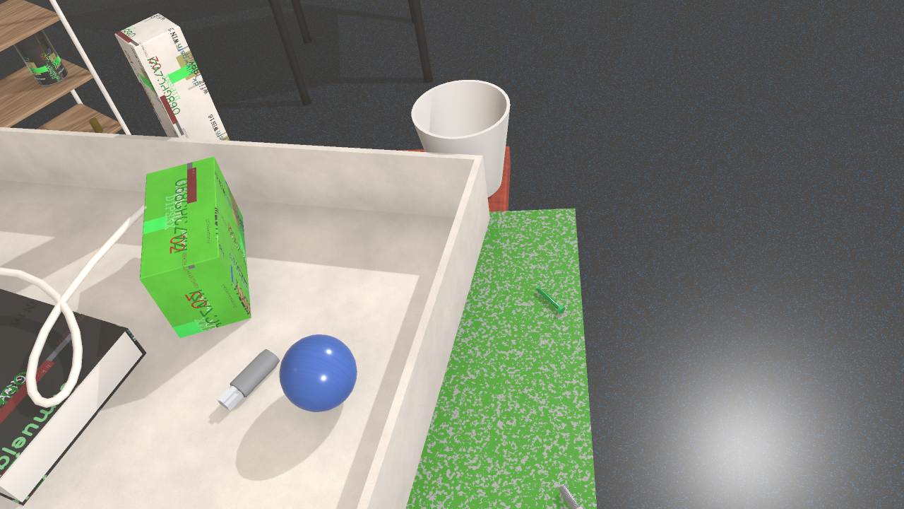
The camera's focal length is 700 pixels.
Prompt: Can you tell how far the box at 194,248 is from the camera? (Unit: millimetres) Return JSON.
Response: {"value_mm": 554}

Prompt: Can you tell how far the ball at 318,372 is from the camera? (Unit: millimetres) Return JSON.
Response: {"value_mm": 490}

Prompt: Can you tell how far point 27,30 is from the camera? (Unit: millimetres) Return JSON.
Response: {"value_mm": 1418}

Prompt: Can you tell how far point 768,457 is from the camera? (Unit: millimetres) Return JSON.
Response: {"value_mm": 1207}

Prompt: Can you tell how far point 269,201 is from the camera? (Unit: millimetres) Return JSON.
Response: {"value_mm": 703}

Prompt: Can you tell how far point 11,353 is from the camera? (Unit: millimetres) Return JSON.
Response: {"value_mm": 558}

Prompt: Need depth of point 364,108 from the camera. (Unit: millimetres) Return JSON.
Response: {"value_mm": 2083}

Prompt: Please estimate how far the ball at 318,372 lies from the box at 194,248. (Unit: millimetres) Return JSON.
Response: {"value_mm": 155}

